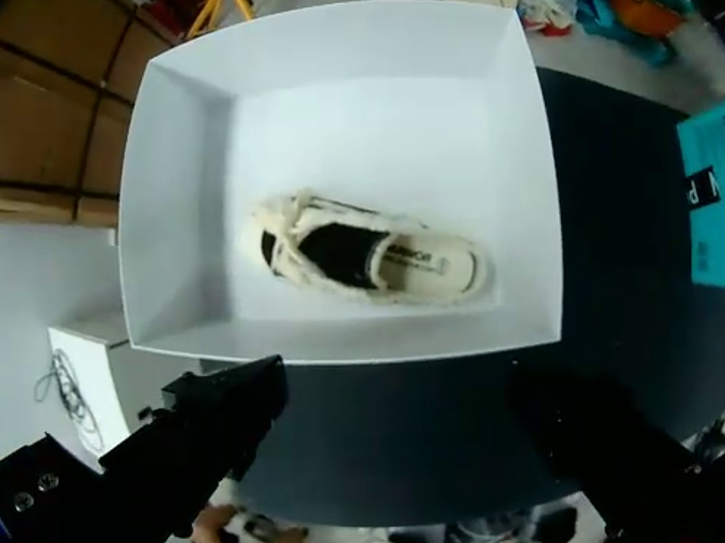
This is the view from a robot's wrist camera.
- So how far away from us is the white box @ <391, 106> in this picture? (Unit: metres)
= 0.339
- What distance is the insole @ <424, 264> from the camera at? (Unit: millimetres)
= 316
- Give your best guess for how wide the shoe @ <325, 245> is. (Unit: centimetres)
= 7.8
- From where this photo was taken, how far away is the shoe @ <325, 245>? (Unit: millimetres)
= 281
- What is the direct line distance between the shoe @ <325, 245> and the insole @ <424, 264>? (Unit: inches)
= 4.0
